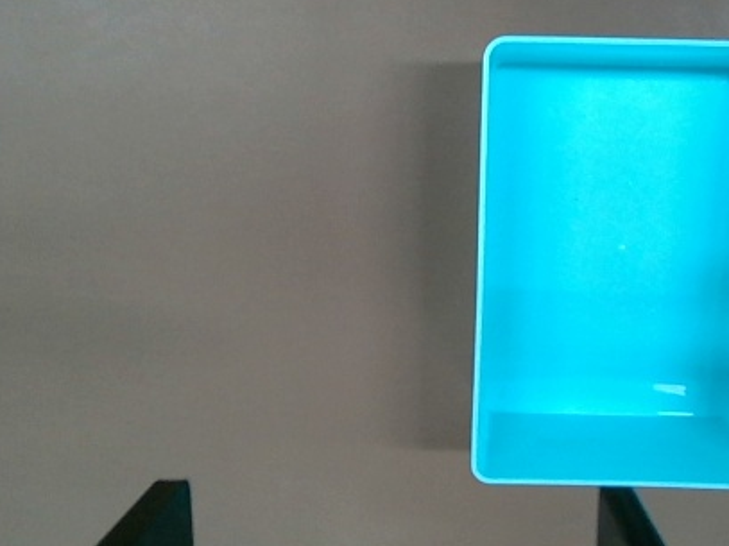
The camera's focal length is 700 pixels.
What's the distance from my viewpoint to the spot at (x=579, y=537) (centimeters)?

62.5 cm.

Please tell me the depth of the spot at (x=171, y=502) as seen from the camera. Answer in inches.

5.7 in.

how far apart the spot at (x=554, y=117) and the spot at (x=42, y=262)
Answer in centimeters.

45.1 cm.

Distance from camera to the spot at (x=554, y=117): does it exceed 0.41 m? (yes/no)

Yes.

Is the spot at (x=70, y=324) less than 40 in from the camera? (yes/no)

Yes.

